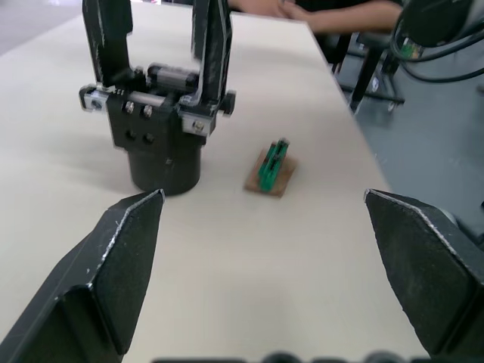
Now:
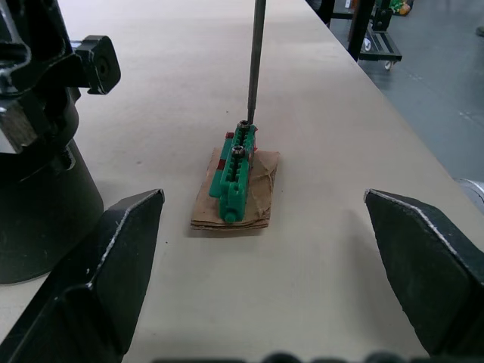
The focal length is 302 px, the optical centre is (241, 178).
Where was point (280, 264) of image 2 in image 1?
[290, 213]
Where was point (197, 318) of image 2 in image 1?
[249, 228]
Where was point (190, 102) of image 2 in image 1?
[240, 122]
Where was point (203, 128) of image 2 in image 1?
[249, 140]
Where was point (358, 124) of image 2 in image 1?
[342, 151]
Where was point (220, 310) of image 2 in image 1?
[260, 226]
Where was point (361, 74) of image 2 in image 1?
[352, 120]
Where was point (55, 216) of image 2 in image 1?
[189, 171]
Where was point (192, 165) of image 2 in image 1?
[244, 160]
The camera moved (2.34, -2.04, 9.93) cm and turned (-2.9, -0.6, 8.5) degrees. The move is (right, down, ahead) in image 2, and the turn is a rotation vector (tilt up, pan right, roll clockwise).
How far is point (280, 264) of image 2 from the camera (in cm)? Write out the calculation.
Same point in image 1: (290, 213)
Lens distortion: small
Corrected for the turn = (290, 213) rotated by (2.9, 0.6, -8.5) degrees = (297, 190)
Parallax in y = 190 - 264 = -74 px
Pixels from centre = 190 - 178 = 12 px
Depth = (focal length * move down - pixels from centre * move ahead) / parallax = (302 * (-2.04) - 12 * 9.93) / (-74) = (-616.08 - 119.16) / (-74) = -735.24 / (-74) = 9.9 cm
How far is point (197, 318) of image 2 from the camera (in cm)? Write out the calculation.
Same point in image 1: (249, 228)
Lens distortion: small
Corrected for the turn = (249, 228) rotated by (2.9, 0.6, -8.5) degrees = (258, 211)
Parallax in y = 211 - 318 = -107 px
Pixels from centre = 211 - 178 = 33 px
Depth = (focal length * move down - pixels from centre * move ahead) / parallax = (302 * (-2.04) - 33 * 9.93) / (-107) = (-616.08 - 327.69) / (-107) = -943.77 / (-107) = 8.8 cm
